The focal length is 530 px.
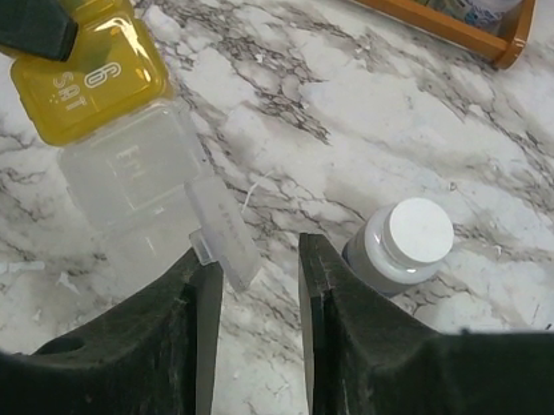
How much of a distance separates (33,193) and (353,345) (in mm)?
334

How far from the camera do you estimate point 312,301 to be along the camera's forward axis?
98mm

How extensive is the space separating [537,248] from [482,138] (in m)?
0.096

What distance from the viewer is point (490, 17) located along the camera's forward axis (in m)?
0.431

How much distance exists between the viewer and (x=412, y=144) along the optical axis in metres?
0.413

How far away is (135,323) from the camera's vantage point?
0.279 ft

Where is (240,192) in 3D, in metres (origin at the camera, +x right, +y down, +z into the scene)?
(-0.026, -0.011, 0.378)

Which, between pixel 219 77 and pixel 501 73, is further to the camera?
pixel 501 73

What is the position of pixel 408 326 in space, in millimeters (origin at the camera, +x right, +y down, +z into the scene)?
(20, 18, 82)

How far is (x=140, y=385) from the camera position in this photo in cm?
6.2

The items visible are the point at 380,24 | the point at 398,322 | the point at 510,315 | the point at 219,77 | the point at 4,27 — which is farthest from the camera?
the point at 380,24

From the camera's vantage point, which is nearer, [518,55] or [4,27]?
[4,27]

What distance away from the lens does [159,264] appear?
5.93 inches

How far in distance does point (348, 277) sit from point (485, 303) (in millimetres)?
307

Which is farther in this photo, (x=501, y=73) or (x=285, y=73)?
(x=501, y=73)

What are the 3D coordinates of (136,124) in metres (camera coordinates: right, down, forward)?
(-0.041, -0.025, 0.154)

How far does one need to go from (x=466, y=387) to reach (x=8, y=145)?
15.37 inches

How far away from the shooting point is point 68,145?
0.502 ft

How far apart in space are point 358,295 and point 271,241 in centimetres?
27.3

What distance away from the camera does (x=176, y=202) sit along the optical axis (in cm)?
15.3

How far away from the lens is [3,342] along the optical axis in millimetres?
322

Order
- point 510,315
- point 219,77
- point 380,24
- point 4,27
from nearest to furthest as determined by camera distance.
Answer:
point 4,27, point 510,315, point 219,77, point 380,24

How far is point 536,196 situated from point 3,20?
39.5 cm
